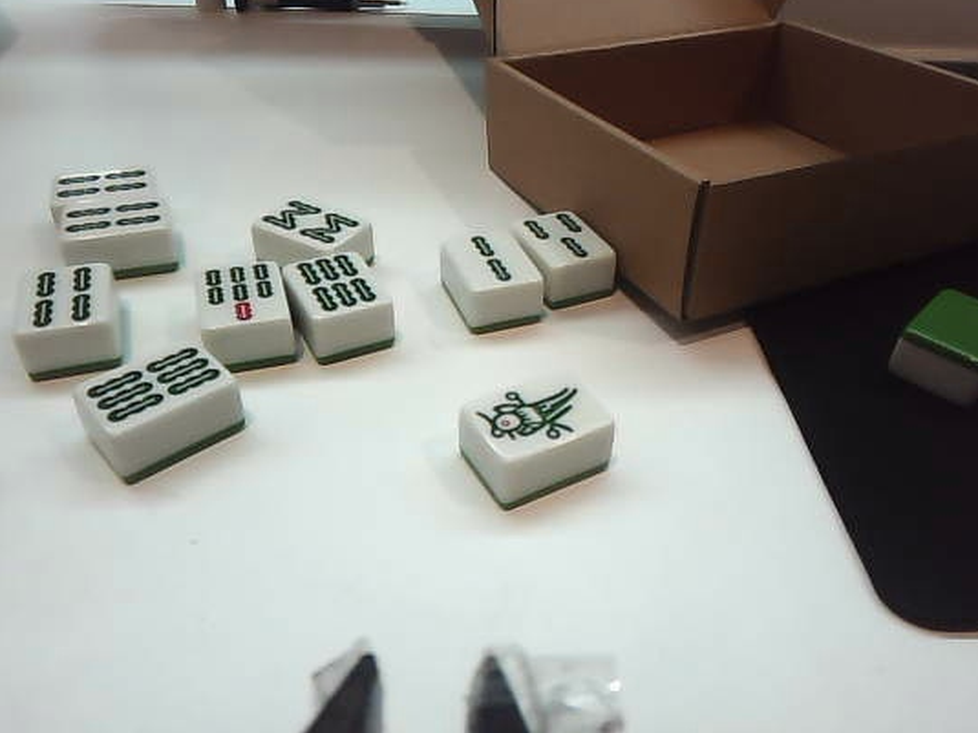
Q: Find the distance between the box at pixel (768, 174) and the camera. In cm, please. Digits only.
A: 30.6
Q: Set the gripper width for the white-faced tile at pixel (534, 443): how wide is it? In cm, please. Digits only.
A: 5.0
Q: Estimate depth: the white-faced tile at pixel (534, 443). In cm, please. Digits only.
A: 26.0
